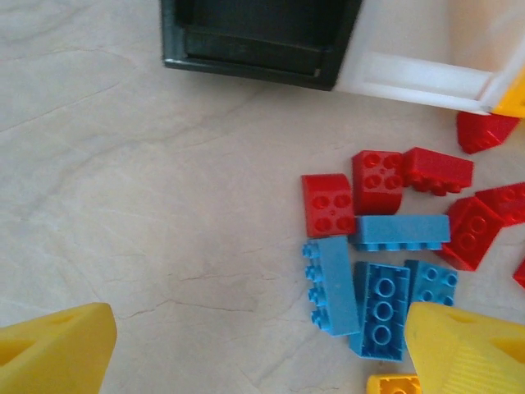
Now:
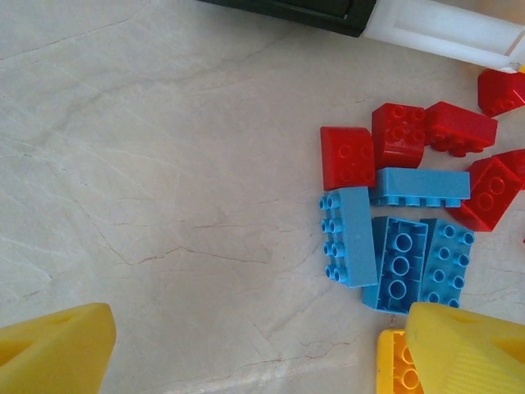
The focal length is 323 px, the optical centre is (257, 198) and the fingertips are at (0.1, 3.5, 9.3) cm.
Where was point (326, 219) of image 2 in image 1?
[309, 267]
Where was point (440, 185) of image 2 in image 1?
[419, 230]
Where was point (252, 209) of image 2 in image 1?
[237, 259]
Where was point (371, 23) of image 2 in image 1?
[340, 78]
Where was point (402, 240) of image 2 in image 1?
[384, 284]
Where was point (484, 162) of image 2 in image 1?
[463, 202]
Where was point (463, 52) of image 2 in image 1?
[435, 99]
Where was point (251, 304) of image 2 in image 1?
[239, 352]
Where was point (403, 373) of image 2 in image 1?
out of view
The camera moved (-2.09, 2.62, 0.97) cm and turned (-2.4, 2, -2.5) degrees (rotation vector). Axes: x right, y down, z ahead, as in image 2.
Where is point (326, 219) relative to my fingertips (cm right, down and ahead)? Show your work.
In image 1: (309, 267)
Lens distortion: small
Corrected for the turn = (309, 267) rotated by (2.4, -2, 2.5) degrees = (294, 255)
Shift in y = 255 - 219 = 36 px
Pixels from centre = 255 - 198 = 57 px
Depth = (focal length * move down - pixels from centre * move ahead) / shift = (323 * 2.62 - 57 * 0.97) / 36 = (846.26 - 55.29) / 36 = 790.97 / 36 = 22.0 cm
Right of the camera = (x - centre x) * depth / focal length = (326 - 257) * 22.0 / 323 = 4.7 cm
Down from the camera = (y - centre y) * depth / focal length = (219 - 198) * 22.0 / 323 = 1.4 cm
Offset = (right, down, depth) - fingertips = (4.7, 1.4, 22.0) - (0.1, 3.5, 9.3) = (4.6, -2.1, 12.7) cm
Is that point where the fingertips would close? no
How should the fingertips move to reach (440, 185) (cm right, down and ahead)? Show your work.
In image 1: (419, 230)
Lens distortion: small
Corrected for the turn = (419, 230) rotated by (2.4, -2, 2.5) degrees = (403, 223)
Shift in y = 223 - 185 = 38 px
Pixels from centre = 223 - 198 = 25 px
Depth = (focal length * move down - pixels from centre * move ahead) / shift = (323 * 2.62 - 25 * 0.97) / 38 = (846.26 - 24.25) / 38 = 822.01 / 38 = 21.6 cm
Right of the camera ≈ 12.4 cm
Down from the camera ≈ -0.8 cm
Offset = (right, down, depth) - fingertips = (12.4, -0.8, 21.6) - (0.1, 3.5, 9.3) = (12.3, -4.3, 12.3) cm
Is that point where the fingertips would close? no
